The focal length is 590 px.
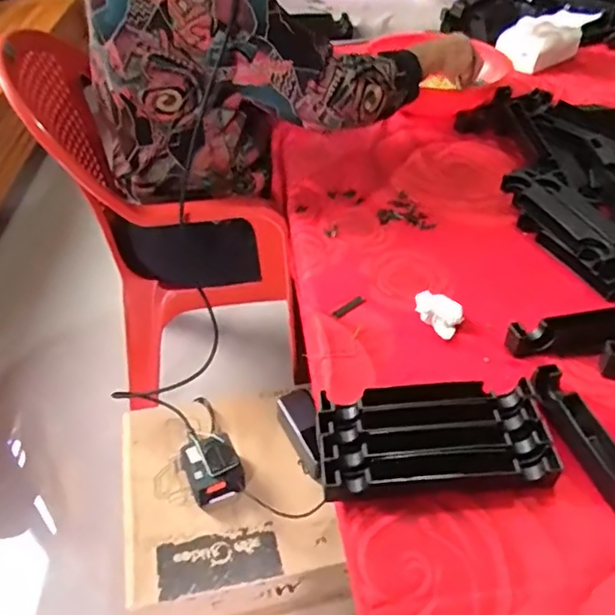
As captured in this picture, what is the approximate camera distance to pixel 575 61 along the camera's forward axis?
1.27 metres

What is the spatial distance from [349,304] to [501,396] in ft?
0.66

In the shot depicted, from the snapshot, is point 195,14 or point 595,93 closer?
point 195,14

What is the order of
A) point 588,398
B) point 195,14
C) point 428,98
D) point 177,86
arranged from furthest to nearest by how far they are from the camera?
1. point 428,98
2. point 177,86
3. point 195,14
4. point 588,398

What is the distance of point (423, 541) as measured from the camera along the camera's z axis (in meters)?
0.47

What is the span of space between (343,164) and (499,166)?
24.9 centimetres

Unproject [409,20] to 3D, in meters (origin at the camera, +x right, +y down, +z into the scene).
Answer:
(0.282, -0.793, 1.624)

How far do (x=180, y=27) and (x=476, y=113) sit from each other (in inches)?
20.26

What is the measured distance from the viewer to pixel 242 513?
2.713 ft

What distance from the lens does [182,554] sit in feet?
2.55

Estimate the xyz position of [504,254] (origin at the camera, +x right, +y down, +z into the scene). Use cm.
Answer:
(25.5, -6.9, 76.2)

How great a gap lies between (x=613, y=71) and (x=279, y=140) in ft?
2.45

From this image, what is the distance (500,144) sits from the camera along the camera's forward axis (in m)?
0.98

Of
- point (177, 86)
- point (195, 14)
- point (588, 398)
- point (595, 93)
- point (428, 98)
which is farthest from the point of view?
point (595, 93)

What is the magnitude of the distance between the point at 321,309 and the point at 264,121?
1.530 ft

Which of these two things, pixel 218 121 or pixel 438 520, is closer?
pixel 438 520

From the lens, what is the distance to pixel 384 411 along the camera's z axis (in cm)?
53.7

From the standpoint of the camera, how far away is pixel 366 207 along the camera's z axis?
85.3cm

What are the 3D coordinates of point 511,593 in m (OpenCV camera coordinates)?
(0.154, 0.216, 0.443)

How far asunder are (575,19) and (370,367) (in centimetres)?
101.0

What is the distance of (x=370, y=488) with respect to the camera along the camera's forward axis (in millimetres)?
489

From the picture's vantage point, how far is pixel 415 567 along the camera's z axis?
45.5 centimetres

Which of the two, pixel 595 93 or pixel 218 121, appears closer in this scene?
pixel 218 121
